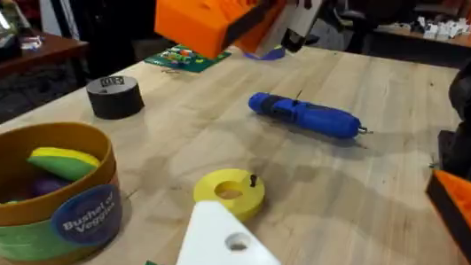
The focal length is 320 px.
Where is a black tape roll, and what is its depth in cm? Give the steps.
Pixel: (114, 94)
Opposite edges: (91, 104), (138, 89)
Size in pixels = √((138 − 91)² + (104 − 89)²) = 49 px
Physical size ≈ 8.2 cm
Depth = focal length × physical size / size in pixels = 320 × 8.2 / 49 = 53.6 cm
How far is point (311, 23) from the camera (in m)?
0.306
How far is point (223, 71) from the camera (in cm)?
78.2
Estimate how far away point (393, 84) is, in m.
0.752
